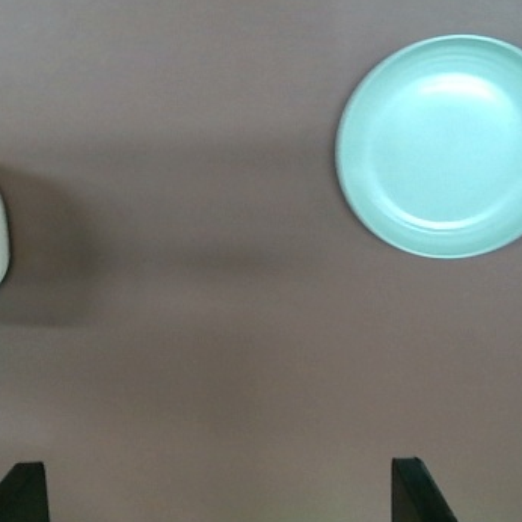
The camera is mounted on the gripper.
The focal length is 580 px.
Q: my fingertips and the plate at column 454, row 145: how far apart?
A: 17.4 in
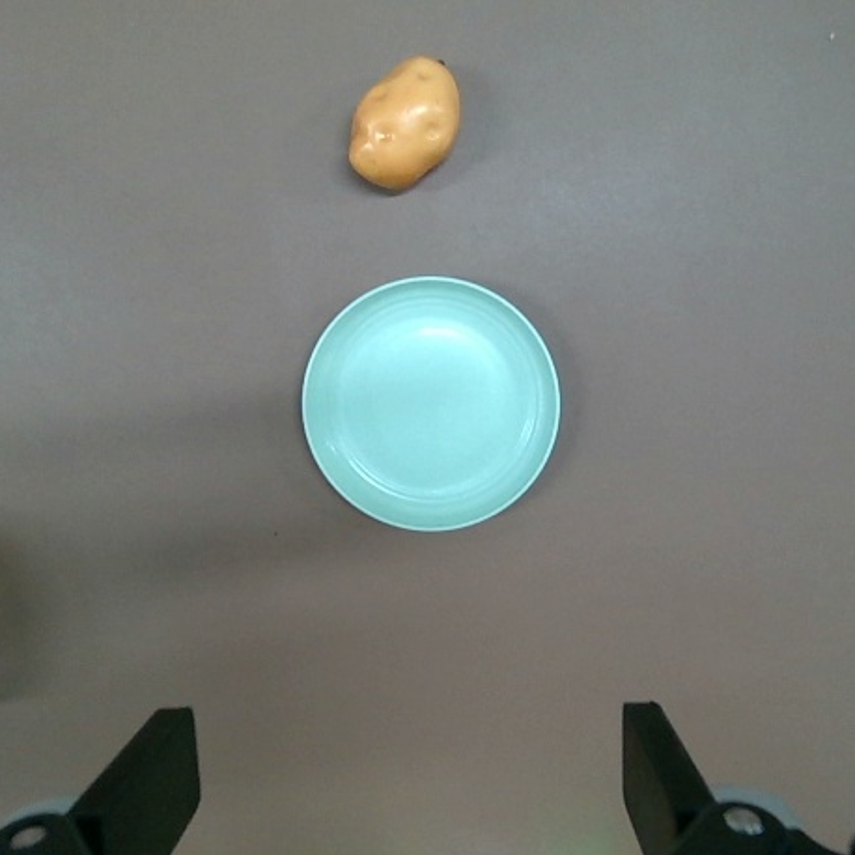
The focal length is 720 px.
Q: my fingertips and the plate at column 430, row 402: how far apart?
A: 16.6 in
